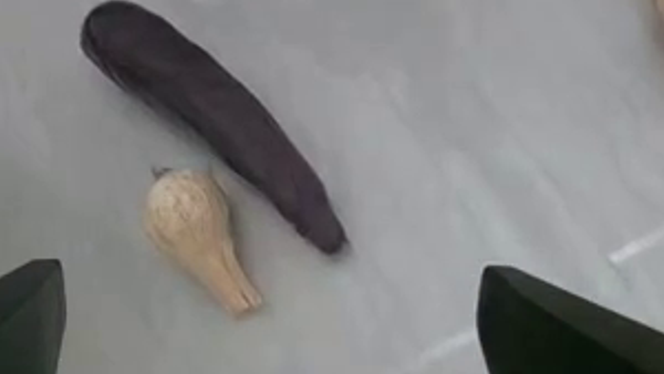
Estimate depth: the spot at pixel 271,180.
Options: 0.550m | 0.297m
0.297m
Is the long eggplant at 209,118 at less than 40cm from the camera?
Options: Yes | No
Yes
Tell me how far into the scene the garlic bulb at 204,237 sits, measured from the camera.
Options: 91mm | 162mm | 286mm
286mm
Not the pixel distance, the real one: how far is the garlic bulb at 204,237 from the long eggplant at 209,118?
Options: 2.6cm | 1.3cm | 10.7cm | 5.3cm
5.3cm
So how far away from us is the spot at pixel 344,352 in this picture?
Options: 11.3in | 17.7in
11.3in
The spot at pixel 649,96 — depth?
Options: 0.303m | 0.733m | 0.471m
0.303m
